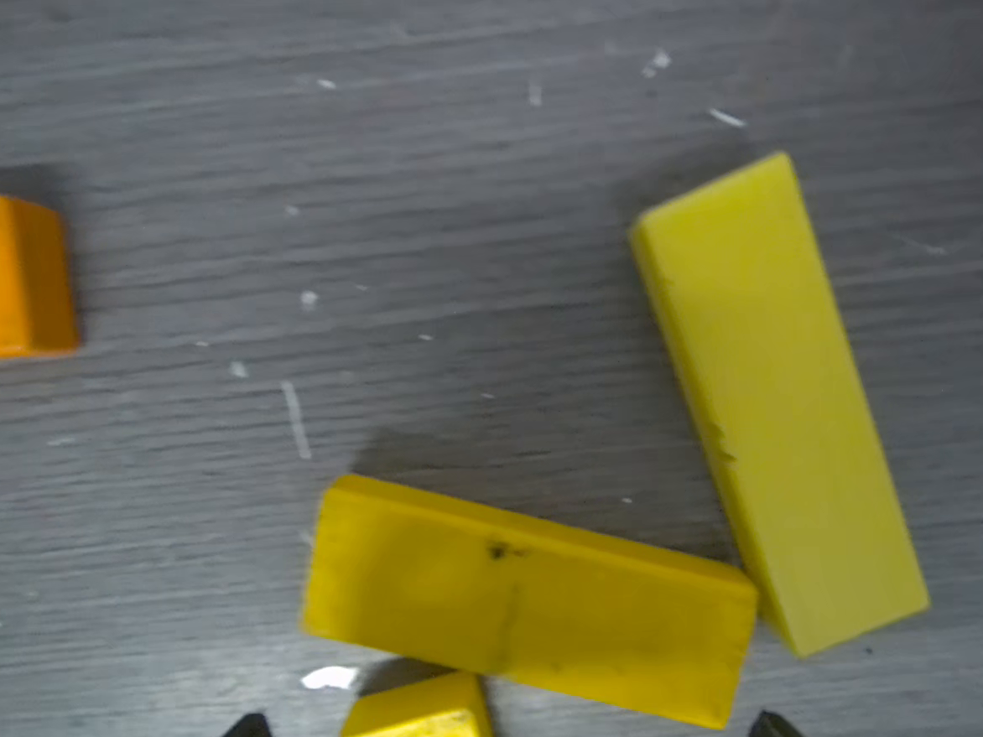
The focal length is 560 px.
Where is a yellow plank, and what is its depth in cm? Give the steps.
Position in the image: (727, 251)
Endpoints: (705, 186), (860, 633)
Apparent span = √((860 - 705)² + (633 - 186)²) = 473 px
Physical span ≈ 8.8 cm
Depth = focal length · physical span / apparent span = 560 · 8.8 / 473 = 10.4 cm
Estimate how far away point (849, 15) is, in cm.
11.4
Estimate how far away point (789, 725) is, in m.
0.088
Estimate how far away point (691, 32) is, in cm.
11.5
